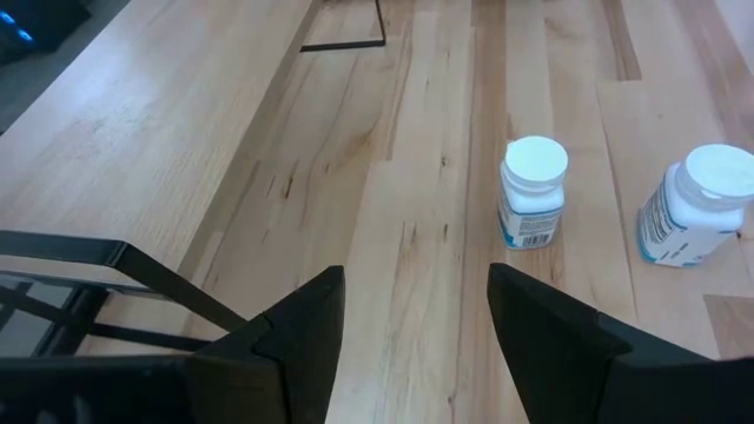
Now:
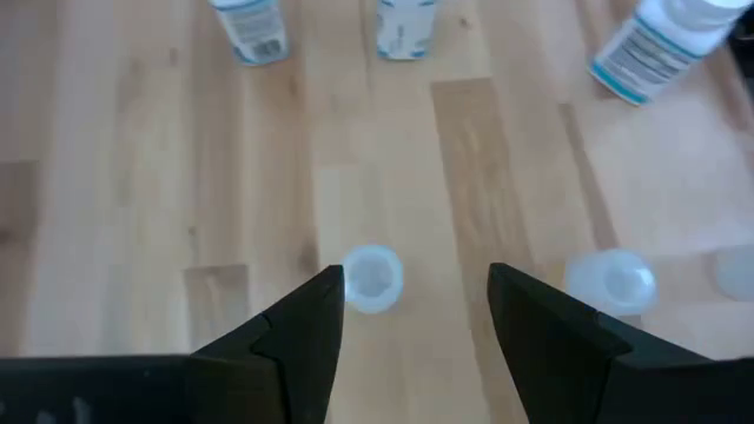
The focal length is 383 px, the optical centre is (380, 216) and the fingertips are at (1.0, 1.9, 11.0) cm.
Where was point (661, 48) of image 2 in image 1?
out of view
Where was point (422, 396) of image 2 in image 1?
out of view
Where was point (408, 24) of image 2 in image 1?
[693, 242]
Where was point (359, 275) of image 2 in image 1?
out of view
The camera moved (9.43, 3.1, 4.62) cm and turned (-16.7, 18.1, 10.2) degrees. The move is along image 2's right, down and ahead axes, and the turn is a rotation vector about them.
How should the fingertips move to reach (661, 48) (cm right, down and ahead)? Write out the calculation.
Match in image 1: out of view, so can't triangulate
Estimated depth ≈ 22.6 cm
Right of the camera ≈ 16.8 cm
Down from the camera ≈ -10.0 cm
Offset = (right, down, depth) − fingertips = (16.8, -10.0, 22.6) − (1.0, 1.9, 11.0) = (15.8, -11.9, 11.6) cm
Between the fingers? no
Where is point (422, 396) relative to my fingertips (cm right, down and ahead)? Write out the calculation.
Match in image 1: out of view, so can't triangulate
Estimated depth ≈ 21.8 cm
Right of the camera = (x − centre x) × depth / focal length = (422 − 380) × 21.8 / 383 = 2.4 cm
Down from the camera = (y − centre y) × depth / focal length = (396 − 216) × 21.8 / 383 = 10.2 cm
Offset = (right, down, depth) − fingertips = (2.4, 10.2, 21.8) − (1.0, 1.9, 11.0) = (1.4, 8.3, 10.8) cm
Between the fingers? no
